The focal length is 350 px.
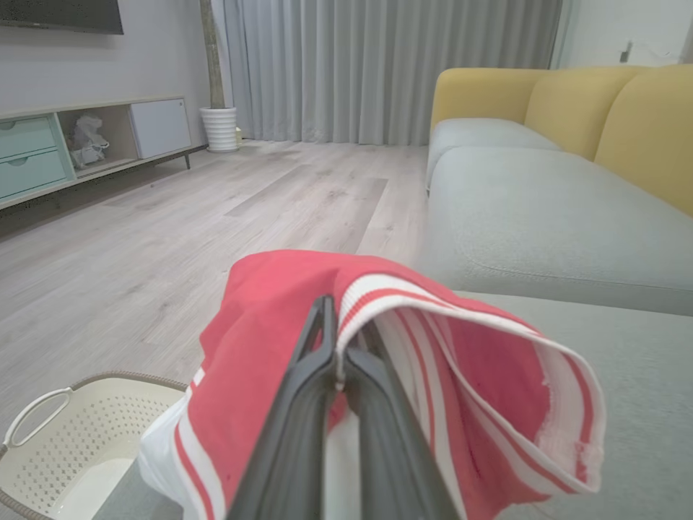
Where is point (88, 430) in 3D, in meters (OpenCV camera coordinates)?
(-0.459, 0.304, 0.586)

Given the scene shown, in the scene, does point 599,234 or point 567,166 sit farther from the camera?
point 567,166

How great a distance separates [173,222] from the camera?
1.689m

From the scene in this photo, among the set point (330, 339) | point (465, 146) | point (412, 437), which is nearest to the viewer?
point (412, 437)

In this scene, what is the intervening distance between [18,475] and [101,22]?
262.2 centimetres

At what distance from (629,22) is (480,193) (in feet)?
6.152

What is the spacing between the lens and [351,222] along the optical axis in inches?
67.06

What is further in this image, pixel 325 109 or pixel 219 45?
pixel 325 109

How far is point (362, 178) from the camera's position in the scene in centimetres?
247.9

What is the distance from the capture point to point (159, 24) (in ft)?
8.717

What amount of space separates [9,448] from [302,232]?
1.218m

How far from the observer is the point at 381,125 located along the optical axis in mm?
3675

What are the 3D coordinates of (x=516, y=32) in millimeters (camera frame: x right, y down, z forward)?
(1486, -1995, 3130)

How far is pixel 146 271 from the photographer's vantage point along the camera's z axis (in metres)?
1.241

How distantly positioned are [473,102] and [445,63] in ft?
3.274

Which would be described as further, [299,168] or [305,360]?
[299,168]

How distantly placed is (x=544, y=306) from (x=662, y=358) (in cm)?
12.1

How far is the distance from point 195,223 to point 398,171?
5.077 feet

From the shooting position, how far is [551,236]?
0.634 metres

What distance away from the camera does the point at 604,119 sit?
1.407 m

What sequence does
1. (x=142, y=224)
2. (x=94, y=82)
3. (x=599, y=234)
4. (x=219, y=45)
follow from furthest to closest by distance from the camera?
(x=219, y=45), (x=94, y=82), (x=142, y=224), (x=599, y=234)

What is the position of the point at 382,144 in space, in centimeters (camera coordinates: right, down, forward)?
(36.8, -119.1, 371.1)

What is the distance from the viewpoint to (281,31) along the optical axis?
350.8cm
